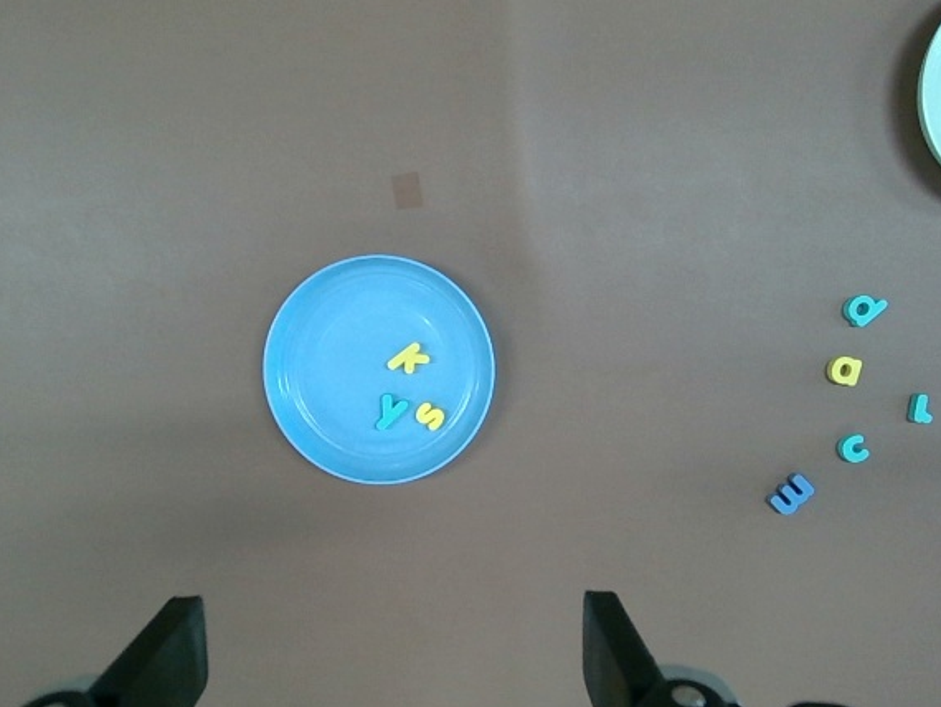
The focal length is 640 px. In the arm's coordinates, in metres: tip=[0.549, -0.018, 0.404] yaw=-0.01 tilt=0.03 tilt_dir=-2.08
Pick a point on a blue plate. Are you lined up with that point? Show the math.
Blue plate: pixel (354, 413)
Where the gripper would land: (433, 382)
Offset right in the image ≈ -0.071 m
Offset up in the image ≈ -0.027 m
Image right, in the arm's axes = (cos(yaw), sin(yaw)) = (cos(-0.01), sin(-0.01)) = (1.000, -0.010)
Image up, in the arm's axes = (-sin(yaw), cos(yaw)) = (0.010, 1.000)
Move = offset right × image right + offset up × image up = -0.071 × (1.000, -0.010) + (-0.027) × (0.010, 1.000) = (-0.071, -0.026) m
New position = tip + move = (0.549, -0.018) + (-0.071, -0.026) = (0.478, -0.044) m
Distance to move = √((-0.071)² + (-0.026)²) = 0.076 m
Lined up (within 0.02 m)? 0.076 ≥ 0.02, so no
